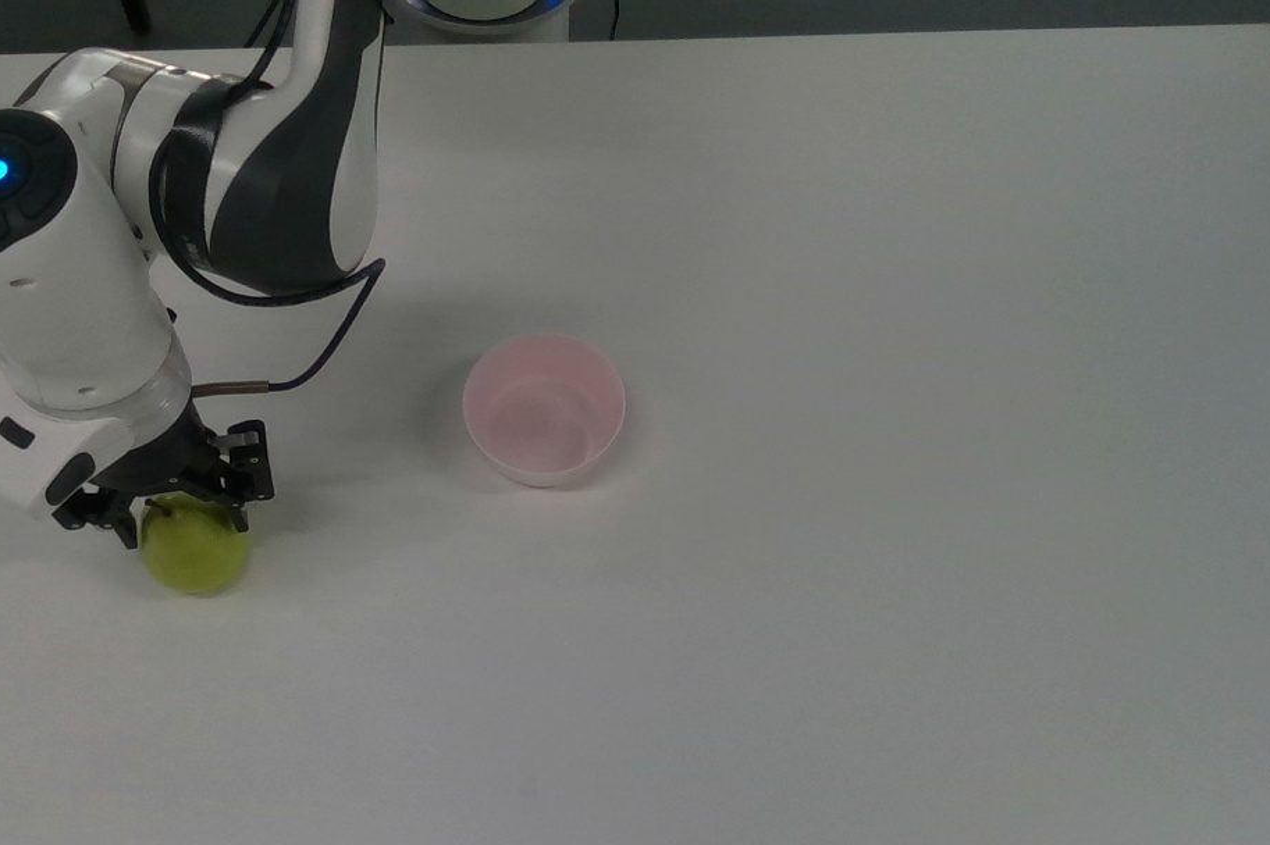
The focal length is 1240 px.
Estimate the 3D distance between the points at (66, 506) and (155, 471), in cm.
9.7
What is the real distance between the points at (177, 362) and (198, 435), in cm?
7.9
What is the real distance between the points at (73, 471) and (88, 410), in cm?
3.6
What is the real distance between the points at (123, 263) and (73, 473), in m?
0.13
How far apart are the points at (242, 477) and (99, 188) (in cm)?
28.8
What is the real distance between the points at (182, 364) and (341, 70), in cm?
18.4
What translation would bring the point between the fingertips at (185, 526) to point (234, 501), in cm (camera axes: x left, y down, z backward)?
-4.5, -1.7, 4.1
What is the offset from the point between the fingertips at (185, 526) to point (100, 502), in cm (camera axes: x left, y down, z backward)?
3.9, -1.6, 5.0
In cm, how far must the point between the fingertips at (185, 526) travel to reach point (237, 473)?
6.6
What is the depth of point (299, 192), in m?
0.59
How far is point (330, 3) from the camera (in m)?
0.60
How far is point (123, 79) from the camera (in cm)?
60.6
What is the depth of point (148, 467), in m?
0.71
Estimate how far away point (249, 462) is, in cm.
77.3
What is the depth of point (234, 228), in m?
0.60
